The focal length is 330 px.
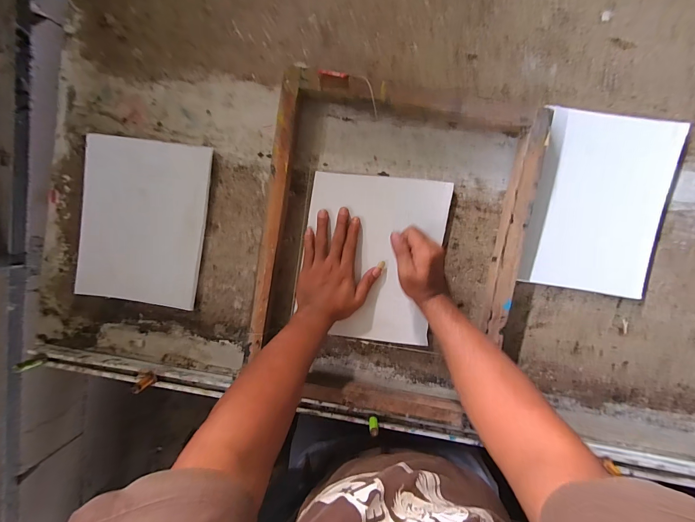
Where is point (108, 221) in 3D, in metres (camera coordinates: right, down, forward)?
(-0.401, -0.065, 0.554)

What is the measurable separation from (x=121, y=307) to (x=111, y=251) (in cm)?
9.9

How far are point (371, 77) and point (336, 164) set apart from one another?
0.15 metres

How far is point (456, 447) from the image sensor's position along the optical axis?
0.61 metres

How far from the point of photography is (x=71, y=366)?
0.55 m

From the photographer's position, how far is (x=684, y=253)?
0.53 m

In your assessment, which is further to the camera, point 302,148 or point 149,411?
point 149,411

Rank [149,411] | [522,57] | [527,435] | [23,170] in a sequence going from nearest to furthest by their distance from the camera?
[527,435] < [522,57] < [23,170] < [149,411]

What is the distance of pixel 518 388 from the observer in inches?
15.02

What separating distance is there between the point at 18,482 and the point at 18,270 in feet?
1.75

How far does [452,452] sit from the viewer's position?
1.972 feet

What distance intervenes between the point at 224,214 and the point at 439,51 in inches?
17.21

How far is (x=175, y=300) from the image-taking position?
22.10 inches

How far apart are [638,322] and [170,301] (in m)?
0.78

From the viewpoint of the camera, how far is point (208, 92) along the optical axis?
54.2cm

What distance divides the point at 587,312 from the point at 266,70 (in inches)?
25.77

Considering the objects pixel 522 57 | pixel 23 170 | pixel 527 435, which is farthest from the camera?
pixel 23 170

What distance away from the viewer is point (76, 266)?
0.56m

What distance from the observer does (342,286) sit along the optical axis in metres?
0.53

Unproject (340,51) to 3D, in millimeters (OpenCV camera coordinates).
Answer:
(-11, -335, 530)

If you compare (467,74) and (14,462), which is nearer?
(467,74)

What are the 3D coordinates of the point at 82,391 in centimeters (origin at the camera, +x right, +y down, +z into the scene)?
(-76.7, 37.8, 95.7)

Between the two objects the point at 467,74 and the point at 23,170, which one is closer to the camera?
the point at 467,74
